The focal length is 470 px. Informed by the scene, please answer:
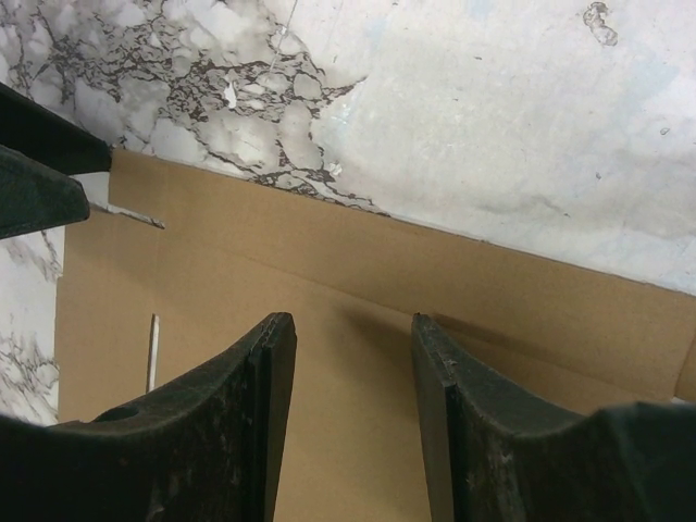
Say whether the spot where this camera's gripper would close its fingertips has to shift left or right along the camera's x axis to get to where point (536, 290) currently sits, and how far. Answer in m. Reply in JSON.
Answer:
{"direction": "right", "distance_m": 0.053}

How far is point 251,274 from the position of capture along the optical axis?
0.614 feet

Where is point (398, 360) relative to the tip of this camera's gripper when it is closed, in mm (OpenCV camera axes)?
(16, 13, 8)

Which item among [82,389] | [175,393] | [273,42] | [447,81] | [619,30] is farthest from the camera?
[82,389]

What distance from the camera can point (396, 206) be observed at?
6.04 inches

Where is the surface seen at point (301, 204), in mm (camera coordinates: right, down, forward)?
(-17, -20, 172)

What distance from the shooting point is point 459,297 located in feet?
0.474

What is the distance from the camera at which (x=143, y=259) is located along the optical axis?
21.9 centimetres

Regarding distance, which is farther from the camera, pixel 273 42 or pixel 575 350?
pixel 273 42

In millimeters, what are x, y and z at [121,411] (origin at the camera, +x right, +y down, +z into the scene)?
(-37, 24, 77)

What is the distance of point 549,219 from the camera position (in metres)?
0.130

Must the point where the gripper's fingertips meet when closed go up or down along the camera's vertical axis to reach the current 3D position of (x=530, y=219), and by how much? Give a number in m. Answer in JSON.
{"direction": "up", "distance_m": 0.032}

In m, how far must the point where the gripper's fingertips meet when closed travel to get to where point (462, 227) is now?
0.046

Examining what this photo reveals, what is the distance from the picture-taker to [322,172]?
166 millimetres

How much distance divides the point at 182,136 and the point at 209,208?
0.033 meters

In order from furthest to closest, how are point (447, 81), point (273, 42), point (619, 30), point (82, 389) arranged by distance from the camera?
point (82, 389) → point (273, 42) → point (447, 81) → point (619, 30)

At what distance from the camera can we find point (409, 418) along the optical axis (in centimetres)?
15.7

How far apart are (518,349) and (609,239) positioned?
0.130ft

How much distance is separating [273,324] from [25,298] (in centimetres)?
22.0

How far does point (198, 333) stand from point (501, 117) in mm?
149

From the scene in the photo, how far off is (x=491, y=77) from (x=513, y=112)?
0.040ft

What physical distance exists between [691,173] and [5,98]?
24.5cm

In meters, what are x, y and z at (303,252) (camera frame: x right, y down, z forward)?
(-0.016, -0.003, 0.174)

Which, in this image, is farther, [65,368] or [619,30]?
[65,368]

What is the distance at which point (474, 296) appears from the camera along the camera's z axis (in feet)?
0.466

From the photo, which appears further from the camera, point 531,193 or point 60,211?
point 60,211

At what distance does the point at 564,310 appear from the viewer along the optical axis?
5.07 inches
